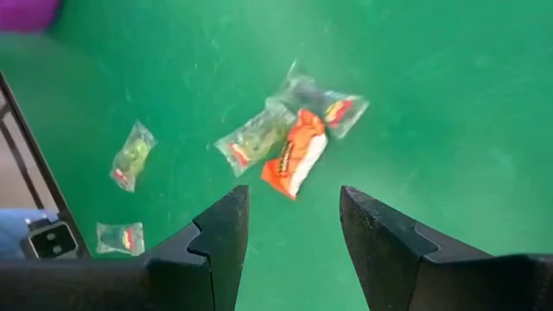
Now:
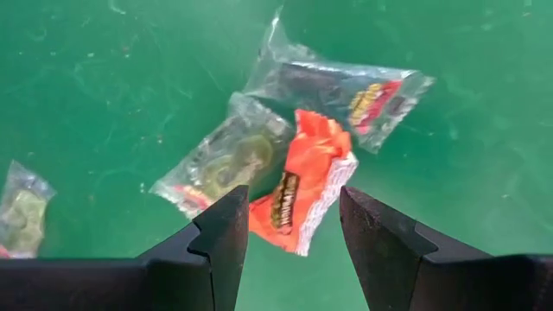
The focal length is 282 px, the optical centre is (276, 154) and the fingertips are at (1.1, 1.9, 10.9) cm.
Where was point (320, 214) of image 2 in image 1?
[305, 170]
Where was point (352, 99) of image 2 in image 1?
[327, 108]
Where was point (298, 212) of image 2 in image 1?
[291, 165]
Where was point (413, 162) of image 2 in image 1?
[362, 145]
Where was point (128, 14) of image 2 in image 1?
[220, 49]
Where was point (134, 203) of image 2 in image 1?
[200, 155]
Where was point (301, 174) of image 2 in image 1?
[295, 143]
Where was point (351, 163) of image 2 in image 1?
[323, 140]
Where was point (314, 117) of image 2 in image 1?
[308, 114]
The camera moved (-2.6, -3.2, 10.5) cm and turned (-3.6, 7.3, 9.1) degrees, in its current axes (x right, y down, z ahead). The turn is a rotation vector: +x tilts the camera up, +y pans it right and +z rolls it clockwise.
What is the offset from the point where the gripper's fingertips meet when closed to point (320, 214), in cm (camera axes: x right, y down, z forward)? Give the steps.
Match in image 1: (305, 170)
Lens distortion: small
Without the rotation = (305, 170) rotated by (3.6, -7.3, -9.1) degrees = (270, 150)
Disparity in y = 150 - 214 = -64 px
Pixels from centre = 150 - 154 = -4 px
Depth = (focal length * move down - pixels from centre * move ahead) / disparity = (282 * (-3.2) - (-4) * 10.5) / (-64) = (-902.4 - (-42)) / (-64) = -860.4 / (-64) = 13.4 cm
Right of the camera = (x - centre x) * depth / focal length = (320 - 276) * 13.4 / 282 = 2.1 cm
Down from the camera = (y - centre y) * depth / focal length = (214 - 154) * 13.4 / 282 = 2.9 cm
Offset = (right, down, depth) - fingertips = (2.1, 2.9, 13.4) - (1.1, 1.9, 10.9) = (1.0, 1.0, 2.5) cm
Would closing now pinch that exact spot? no
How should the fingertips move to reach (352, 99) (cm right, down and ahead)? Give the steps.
Match in image 1: (327, 108)
Lens distortion: small
Without the rotation = (327, 108) rotated by (3.6, -7.3, -9.1) degrees = (282, 86)
Disparity in x = 282 - 352 = -70 px
Pixels from centre = 282 - 276 = 6 px
Depth = (focal length * move right - pixels from centre * move ahead) / disparity = (282 * (-2.6) - 6 * 10.5) / (-70) = (-733.2 - 63) / (-70) = -796.2 / (-70) = 11.4 cm
Right of the camera = (x - centre x) * depth / focal length = (352 - 276) * 11.4 / 282 = 3.1 cm
Down from the camera = (y - centre y) * depth / focal length = (99 - 154) * 11.4 / 282 = -2.2 cm
Offset = (right, down, depth) - fingertips = (3.1, -2.2, 11.4) - (1.1, 1.9, 10.9) = (2.0, -4.1, 0.5) cm
Would closing now pinch that exact spot? no
